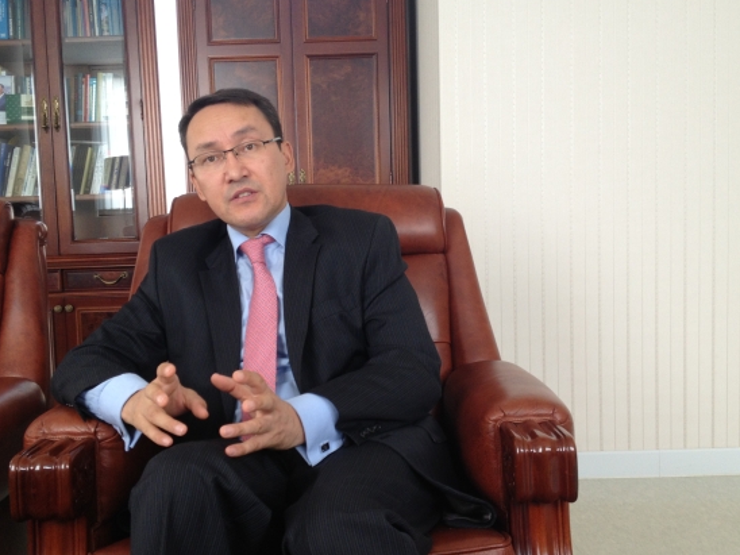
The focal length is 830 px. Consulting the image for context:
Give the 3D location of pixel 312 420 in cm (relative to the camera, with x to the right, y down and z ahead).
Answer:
(-9, 23, 132)

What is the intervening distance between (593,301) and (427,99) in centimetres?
97

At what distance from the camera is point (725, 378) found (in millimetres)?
2781

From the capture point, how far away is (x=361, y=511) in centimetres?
116

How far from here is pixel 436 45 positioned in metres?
2.78

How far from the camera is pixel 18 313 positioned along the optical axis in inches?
70.6

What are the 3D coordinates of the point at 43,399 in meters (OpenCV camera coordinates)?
(-0.69, 0.26, 1.72)

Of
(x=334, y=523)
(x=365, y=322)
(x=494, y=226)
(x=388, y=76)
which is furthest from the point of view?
(x=388, y=76)

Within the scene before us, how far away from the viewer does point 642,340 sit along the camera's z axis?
277 cm

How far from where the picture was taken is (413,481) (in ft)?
4.35

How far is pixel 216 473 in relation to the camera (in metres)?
1.20

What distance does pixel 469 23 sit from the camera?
271 centimetres

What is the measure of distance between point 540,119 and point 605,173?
276mm

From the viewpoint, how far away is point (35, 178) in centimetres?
350

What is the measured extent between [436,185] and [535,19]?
0.62 meters

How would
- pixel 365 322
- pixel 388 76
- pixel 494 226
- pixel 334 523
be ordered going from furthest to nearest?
pixel 388 76
pixel 494 226
pixel 365 322
pixel 334 523

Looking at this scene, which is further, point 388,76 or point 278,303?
point 388,76

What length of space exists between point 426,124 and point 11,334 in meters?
1.85

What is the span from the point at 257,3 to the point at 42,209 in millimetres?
1242

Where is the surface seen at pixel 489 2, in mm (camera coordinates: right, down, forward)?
(385, -888, 2705)

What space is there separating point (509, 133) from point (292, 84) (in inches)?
42.3

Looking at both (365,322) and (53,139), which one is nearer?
(365,322)
